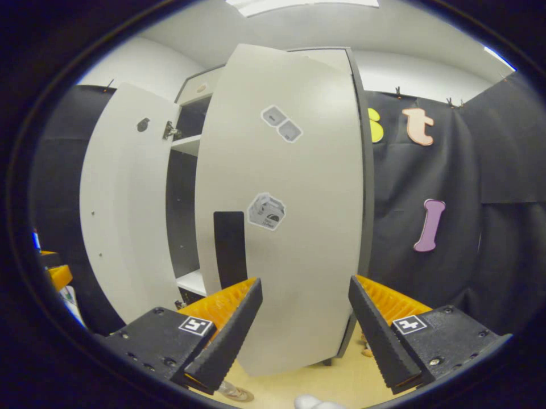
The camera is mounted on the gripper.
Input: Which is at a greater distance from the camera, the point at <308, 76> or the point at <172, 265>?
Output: the point at <172, 265>
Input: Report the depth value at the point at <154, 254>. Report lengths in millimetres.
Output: 389 mm
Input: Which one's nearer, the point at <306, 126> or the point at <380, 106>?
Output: the point at <306, 126>
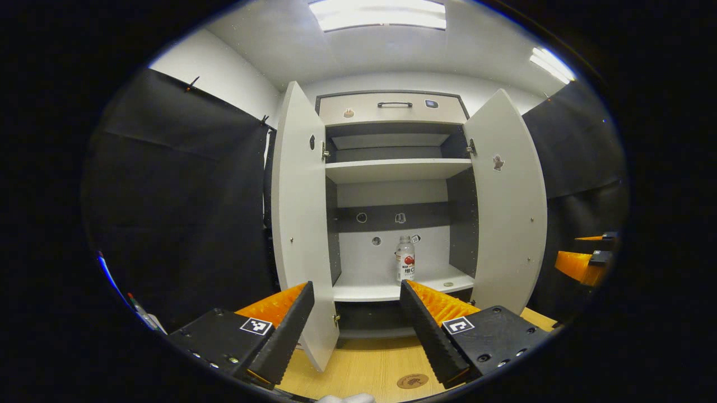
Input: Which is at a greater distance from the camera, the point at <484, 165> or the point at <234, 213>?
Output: the point at <234, 213>
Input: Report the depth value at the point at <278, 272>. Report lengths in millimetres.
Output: 228 mm
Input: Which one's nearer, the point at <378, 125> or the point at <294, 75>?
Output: the point at <378, 125>
